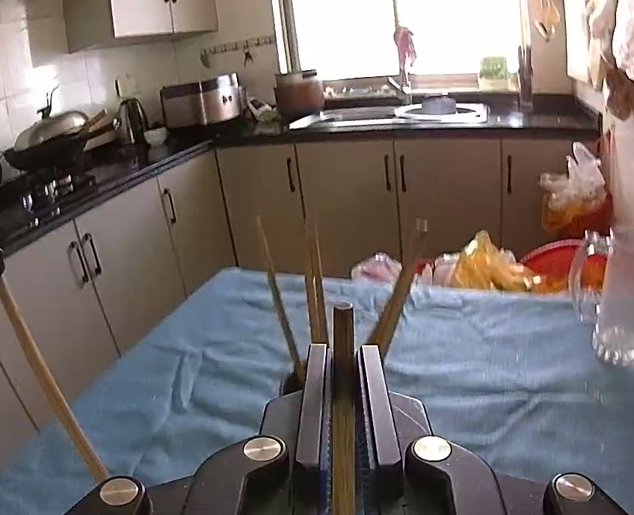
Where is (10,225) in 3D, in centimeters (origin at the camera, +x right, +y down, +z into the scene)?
(-85.5, -8.1, 107.3)

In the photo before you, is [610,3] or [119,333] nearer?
[610,3]

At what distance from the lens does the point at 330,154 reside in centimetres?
162.7

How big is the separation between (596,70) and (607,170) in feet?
1.361

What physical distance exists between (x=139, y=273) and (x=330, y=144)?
2.635ft

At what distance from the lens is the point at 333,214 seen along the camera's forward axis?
173.4 centimetres

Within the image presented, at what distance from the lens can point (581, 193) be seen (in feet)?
3.725

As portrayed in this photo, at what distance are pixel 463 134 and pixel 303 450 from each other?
1489 mm

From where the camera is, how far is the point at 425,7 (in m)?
1.828

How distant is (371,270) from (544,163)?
0.753 metres

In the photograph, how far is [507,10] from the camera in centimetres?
168.9

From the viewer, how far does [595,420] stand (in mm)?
387

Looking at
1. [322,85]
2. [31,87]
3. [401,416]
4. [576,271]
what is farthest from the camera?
[322,85]

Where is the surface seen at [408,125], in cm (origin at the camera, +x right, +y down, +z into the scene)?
(31.2, -44.9, 150.4)

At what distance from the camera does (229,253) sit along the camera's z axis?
1963 mm

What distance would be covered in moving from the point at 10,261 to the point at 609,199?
1.637m

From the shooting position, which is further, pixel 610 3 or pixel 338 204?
pixel 338 204

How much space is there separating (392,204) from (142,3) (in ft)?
4.336

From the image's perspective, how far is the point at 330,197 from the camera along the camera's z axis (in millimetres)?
1704

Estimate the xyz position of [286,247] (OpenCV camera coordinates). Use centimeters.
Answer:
(-12.4, -3.9, 188.4)

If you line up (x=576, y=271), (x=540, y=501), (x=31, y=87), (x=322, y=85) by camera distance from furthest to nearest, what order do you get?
(x=322, y=85) > (x=31, y=87) > (x=576, y=271) > (x=540, y=501)

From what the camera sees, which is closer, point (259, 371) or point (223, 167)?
point (259, 371)

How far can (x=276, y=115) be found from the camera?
2.060m
